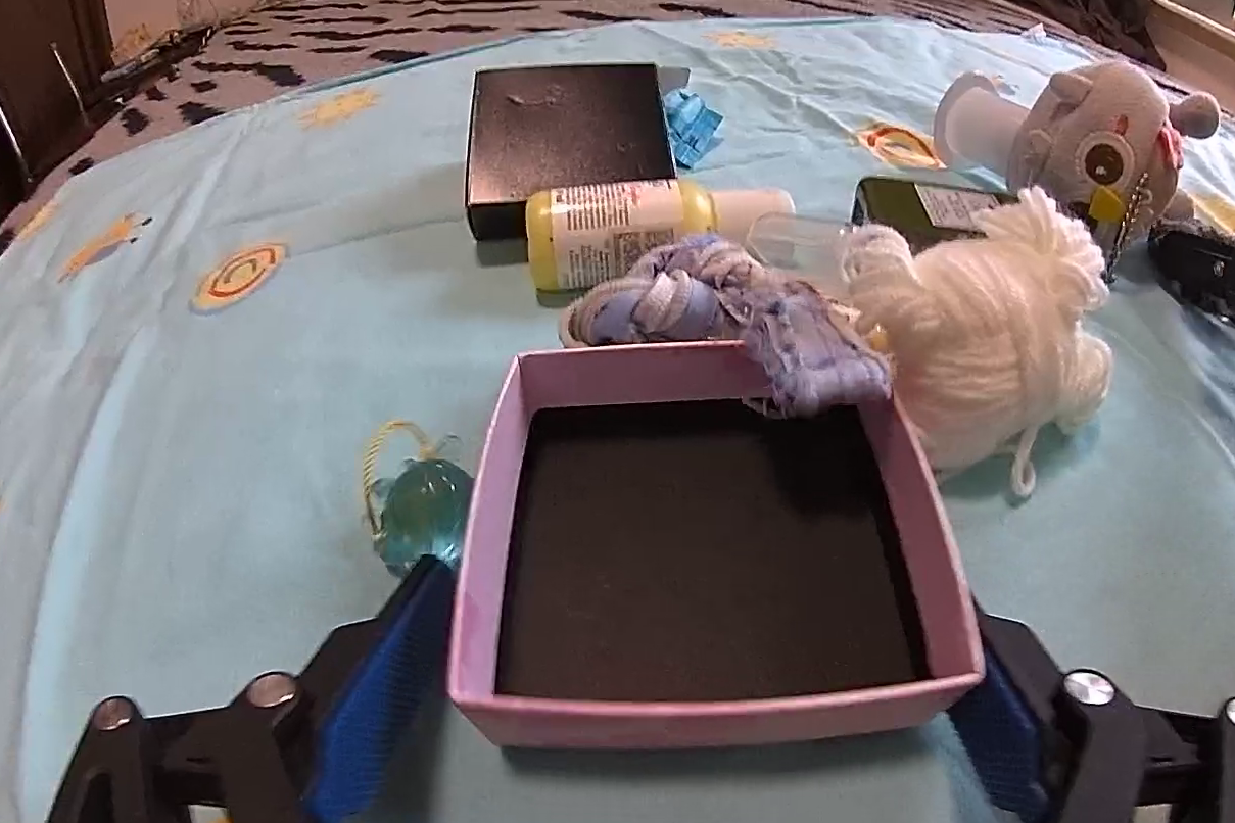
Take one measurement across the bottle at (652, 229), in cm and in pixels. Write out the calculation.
Real size ≈ 6.7 cm
Edges: (527, 243), (757, 218)
Apparent size = √((757 − 527)² + (243 − 218)²) = 231 px
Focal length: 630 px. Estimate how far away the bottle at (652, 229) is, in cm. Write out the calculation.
Depth = focal length × real size ÷ apparent size = 630 × 6.7 ÷ 231 = 18.3 cm
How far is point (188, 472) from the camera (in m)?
0.13
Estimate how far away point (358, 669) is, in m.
0.07
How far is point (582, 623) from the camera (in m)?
0.10
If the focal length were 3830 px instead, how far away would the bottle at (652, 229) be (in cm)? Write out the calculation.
Depth = focal length × real size ÷ apparent size = 3830 × 6.7 ÷ 231 = 111.1 cm
